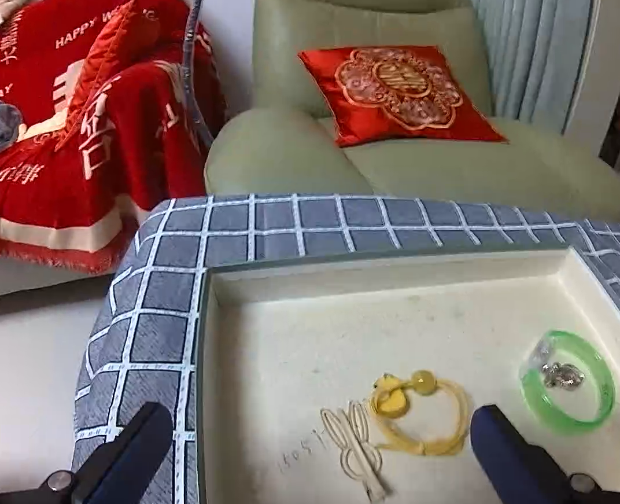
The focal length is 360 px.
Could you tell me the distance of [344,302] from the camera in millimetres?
229

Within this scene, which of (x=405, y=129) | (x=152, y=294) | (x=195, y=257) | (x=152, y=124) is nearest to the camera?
(x=152, y=294)

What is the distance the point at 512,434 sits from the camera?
78 mm

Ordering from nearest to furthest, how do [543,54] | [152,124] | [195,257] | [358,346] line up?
[358,346]
[195,257]
[152,124]
[543,54]

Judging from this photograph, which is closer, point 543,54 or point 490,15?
point 543,54

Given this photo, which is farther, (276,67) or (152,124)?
(276,67)

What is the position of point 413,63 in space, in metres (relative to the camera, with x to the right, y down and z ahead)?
(0.255, -0.489, 0.795)

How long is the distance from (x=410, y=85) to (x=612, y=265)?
623 millimetres

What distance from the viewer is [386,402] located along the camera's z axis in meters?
0.166

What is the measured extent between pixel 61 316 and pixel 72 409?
0.333 m

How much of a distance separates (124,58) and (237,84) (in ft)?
2.291

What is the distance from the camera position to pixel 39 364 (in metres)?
0.768

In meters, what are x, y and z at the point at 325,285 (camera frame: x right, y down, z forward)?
(0.010, 0.021, 0.227)

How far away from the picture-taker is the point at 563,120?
2.986 ft

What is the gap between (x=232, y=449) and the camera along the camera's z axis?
0.493 ft

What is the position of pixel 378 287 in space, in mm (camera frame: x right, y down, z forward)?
(46, 24, 235)

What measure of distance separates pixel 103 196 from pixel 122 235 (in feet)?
0.339

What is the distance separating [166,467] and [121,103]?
631mm

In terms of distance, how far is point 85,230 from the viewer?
65.8 centimetres

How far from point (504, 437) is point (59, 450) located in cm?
93.4

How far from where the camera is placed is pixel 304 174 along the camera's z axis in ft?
1.709

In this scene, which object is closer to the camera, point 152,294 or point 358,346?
point 358,346

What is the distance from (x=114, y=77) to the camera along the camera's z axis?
572mm
